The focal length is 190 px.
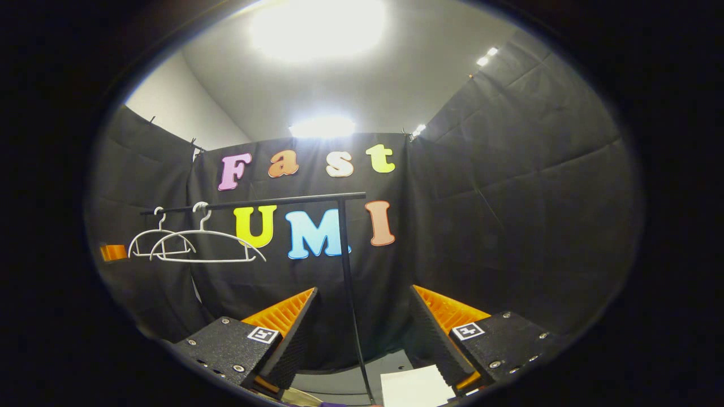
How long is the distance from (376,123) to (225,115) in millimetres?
2960

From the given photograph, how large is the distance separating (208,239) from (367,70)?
2.711 meters

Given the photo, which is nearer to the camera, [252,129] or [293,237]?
[293,237]

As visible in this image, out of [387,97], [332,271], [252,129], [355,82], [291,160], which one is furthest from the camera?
[252,129]

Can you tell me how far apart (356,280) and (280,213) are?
66.7cm

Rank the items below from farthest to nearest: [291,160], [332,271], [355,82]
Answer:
[355,82]
[291,160]
[332,271]

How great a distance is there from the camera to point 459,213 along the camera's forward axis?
0.755 meters

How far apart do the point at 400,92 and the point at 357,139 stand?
1.844m

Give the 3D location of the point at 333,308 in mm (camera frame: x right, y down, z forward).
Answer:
(-178, 698, 937)

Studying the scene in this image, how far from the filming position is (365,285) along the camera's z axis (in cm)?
103.0

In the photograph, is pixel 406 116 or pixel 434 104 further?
pixel 406 116

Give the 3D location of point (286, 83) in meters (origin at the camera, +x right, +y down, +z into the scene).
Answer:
(-1.075, -1.990, 1.807)

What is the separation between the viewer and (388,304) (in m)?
1.057

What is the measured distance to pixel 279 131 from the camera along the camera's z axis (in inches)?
130.49

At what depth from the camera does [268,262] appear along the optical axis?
934 mm

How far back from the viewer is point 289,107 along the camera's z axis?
2.490m

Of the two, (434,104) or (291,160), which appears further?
(434,104)

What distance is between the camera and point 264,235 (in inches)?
40.00

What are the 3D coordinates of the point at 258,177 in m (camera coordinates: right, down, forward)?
(-0.774, -0.258, 1.178)

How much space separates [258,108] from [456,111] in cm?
309.6

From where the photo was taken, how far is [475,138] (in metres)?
0.610

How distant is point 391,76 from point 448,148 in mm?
2031

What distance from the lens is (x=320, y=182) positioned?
119.3cm
